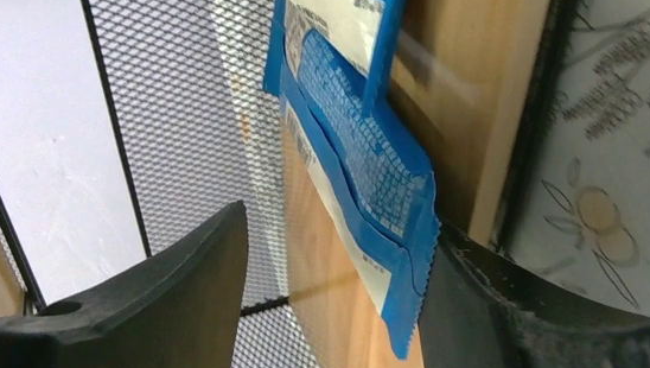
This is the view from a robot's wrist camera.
**farther from camera: pixel (362,54) than pixel (447,264)? Yes or no?**
yes

**Is the blue bag at (356,158) nearer the camera than pixel (384,23) is? Yes or no?**
no

**Estimate depth: pixel (571,137). Use inches. Number only.**
4.4

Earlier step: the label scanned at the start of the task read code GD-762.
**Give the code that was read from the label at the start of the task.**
The code read from the label was GD-762.

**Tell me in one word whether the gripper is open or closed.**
Open

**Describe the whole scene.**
Blue plastic packaging with pale printed labels rests by a light wooden surface, with its lower end between two dark gripper fingers. Metal mesh with black edges is on the left, and a pale surface with a floral pattern is on the right.

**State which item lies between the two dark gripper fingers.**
The end of a blue plastic packet is between the two dark gripper fingers.

